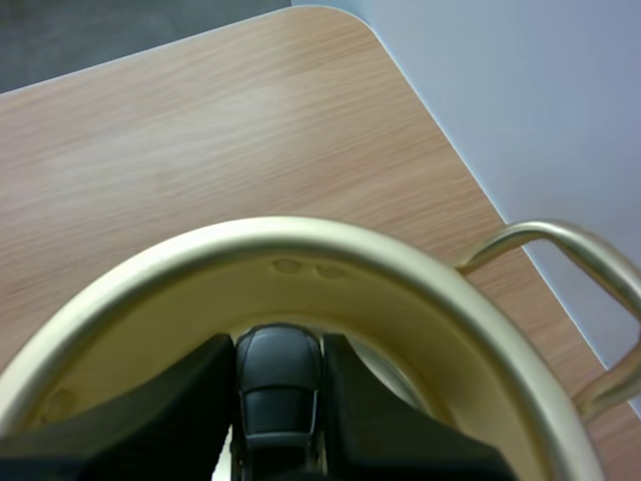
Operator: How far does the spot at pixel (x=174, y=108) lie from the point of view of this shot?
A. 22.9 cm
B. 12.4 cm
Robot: A. 22.9 cm
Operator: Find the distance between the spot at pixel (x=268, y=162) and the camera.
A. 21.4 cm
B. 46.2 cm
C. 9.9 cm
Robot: A. 21.4 cm
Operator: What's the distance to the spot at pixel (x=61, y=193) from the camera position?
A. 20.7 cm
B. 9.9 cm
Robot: A. 20.7 cm
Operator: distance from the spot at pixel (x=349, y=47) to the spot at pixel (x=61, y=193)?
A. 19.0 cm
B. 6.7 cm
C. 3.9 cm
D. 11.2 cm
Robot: A. 19.0 cm
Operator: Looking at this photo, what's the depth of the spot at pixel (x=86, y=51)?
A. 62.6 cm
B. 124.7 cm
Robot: B. 124.7 cm
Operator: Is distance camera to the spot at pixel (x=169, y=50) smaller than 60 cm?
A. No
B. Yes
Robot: B. Yes
